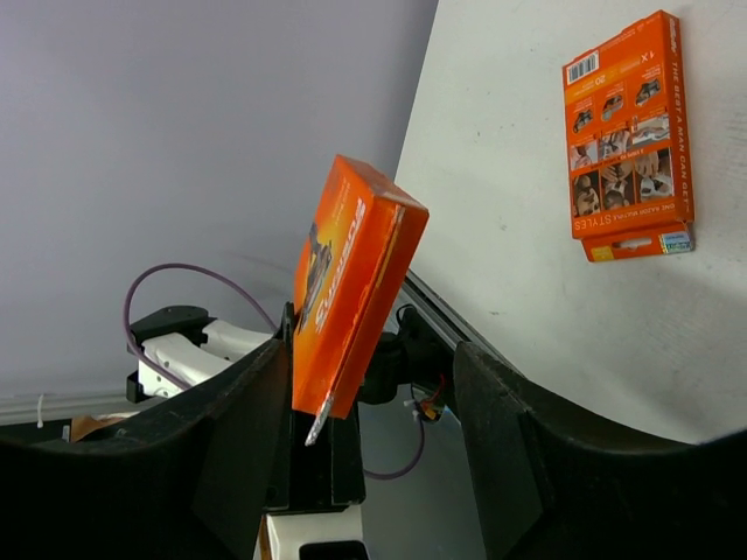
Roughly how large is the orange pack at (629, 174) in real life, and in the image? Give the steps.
Real size ≈ 19.4 cm
Opposite edges: (619, 34), (636, 256)
Apparent size = √((636 − 619)² + (256 − 34)²) = 223 px
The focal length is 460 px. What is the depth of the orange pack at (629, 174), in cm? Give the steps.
Depth = focal length × real size / apparent size = 460 × 19.4 / 223 = 40.0 cm
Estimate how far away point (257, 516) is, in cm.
11.2
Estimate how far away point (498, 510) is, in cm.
9.3
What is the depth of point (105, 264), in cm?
70.0
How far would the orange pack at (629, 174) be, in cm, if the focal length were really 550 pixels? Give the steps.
Depth = focal length × real size / apparent size = 550 × 19.4 / 223 = 47.8 cm
